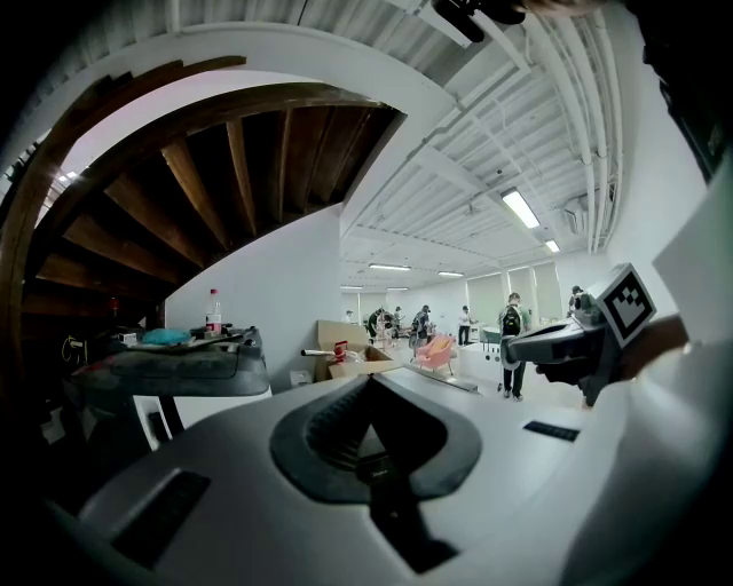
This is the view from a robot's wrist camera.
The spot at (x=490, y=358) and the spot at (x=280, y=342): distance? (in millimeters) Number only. 3617
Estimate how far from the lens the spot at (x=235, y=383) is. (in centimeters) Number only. 36.0
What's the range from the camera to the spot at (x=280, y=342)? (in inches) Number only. 60.8
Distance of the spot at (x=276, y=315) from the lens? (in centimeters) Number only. 155.9
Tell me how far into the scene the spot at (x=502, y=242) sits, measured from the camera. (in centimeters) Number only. 346.2
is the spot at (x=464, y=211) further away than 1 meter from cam yes
